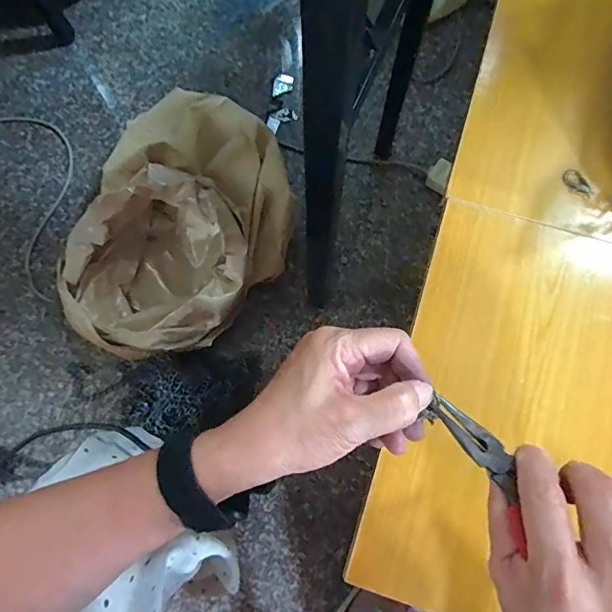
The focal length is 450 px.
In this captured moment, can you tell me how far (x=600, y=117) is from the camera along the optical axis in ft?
1.281

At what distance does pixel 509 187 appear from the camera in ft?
1.233

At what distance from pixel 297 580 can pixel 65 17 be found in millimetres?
1247

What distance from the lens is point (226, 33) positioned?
103.6 centimetres

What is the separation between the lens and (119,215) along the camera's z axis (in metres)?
0.830

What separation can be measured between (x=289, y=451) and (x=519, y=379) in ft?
0.631

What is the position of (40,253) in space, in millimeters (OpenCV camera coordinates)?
(-525, -103, 900)

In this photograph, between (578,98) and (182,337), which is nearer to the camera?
(578,98)

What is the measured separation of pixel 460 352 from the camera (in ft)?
1.116

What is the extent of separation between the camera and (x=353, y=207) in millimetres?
922

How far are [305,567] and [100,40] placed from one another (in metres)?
1.164

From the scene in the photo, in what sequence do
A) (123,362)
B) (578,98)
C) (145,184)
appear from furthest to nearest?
(123,362) → (145,184) → (578,98)

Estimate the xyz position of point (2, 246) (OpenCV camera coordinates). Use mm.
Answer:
(-612, -120, 916)

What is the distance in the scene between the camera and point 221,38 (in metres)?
1.034

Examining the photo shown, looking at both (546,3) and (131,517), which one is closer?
(131,517)

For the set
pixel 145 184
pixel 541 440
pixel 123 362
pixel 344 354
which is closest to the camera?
pixel 344 354

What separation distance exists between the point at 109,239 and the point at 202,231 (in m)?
0.171

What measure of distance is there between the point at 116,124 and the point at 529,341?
0.944 meters

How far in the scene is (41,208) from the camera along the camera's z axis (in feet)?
3.056

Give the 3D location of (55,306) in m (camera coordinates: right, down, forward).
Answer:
(-0.480, 0.001, 0.870)

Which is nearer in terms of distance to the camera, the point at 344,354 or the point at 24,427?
the point at 344,354

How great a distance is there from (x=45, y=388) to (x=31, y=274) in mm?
228

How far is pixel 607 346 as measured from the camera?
0.339 m
